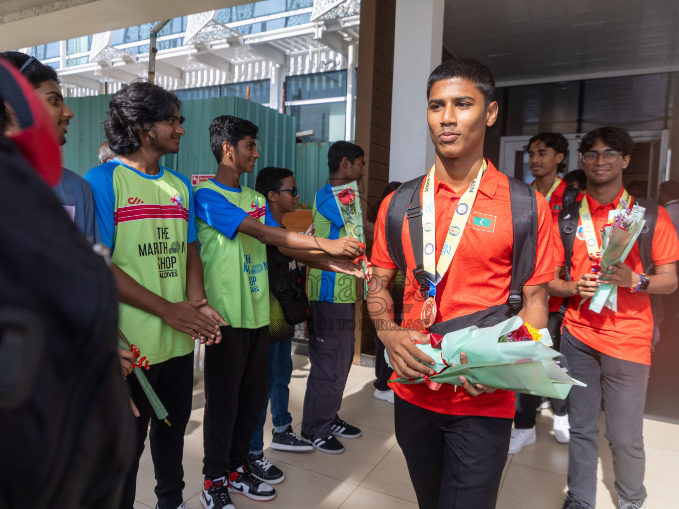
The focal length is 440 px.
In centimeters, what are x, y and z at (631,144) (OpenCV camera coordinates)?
(170, -64, 251)

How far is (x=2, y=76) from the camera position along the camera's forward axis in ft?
1.63

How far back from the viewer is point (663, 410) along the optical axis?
13.2 ft

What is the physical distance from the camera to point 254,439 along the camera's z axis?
292cm

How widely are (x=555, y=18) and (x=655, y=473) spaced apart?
5.79m

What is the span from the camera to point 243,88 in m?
14.6

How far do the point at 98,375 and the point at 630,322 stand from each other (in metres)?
2.63

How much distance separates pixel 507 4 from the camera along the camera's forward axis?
5.80 m

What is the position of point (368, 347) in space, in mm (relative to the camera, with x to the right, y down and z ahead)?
(350, 1120, 5308)

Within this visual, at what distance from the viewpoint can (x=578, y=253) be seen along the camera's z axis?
265cm

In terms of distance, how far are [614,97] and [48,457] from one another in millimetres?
9710

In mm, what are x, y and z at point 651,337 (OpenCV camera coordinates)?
(1701, 452, 2360)

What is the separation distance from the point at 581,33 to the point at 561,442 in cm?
600

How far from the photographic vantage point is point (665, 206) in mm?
5309

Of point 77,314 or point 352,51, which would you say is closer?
point 77,314

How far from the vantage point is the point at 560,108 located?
833 cm

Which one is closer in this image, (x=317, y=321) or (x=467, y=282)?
(x=467, y=282)

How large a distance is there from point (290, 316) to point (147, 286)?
1207 millimetres

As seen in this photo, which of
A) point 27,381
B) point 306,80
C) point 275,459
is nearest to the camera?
point 27,381

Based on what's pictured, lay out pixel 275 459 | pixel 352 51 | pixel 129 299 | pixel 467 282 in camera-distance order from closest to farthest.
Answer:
pixel 467 282 < pixel 129 299 < pixel 275 459 < pixel 352 51

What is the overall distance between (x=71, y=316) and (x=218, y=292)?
2.09m

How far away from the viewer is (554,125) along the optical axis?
27.7 ft

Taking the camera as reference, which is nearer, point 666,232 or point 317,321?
point 666,232
